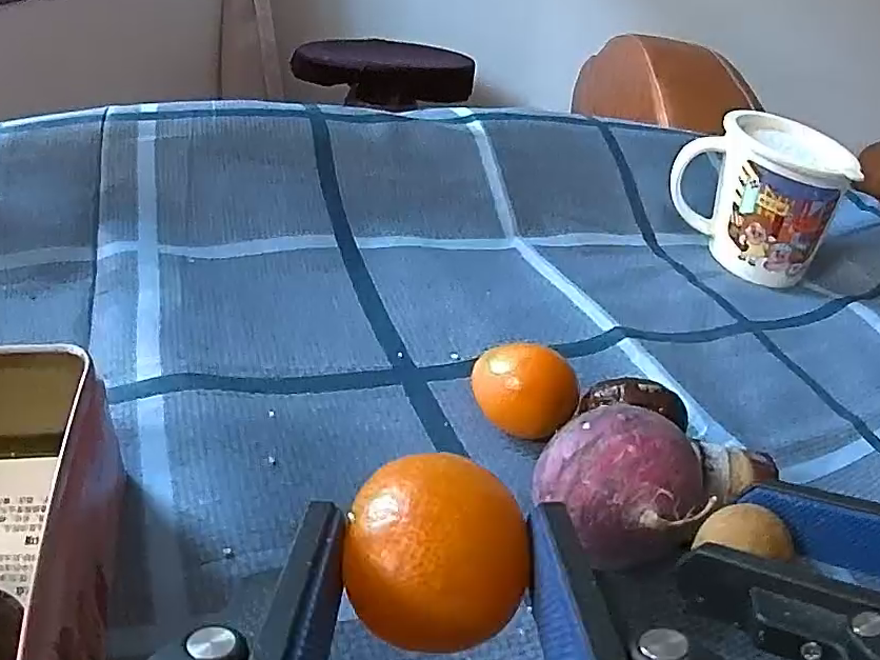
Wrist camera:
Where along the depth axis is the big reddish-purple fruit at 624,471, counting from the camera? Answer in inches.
6.6 inches
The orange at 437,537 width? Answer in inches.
1.3 inches
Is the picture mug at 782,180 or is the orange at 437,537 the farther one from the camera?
the picture mug
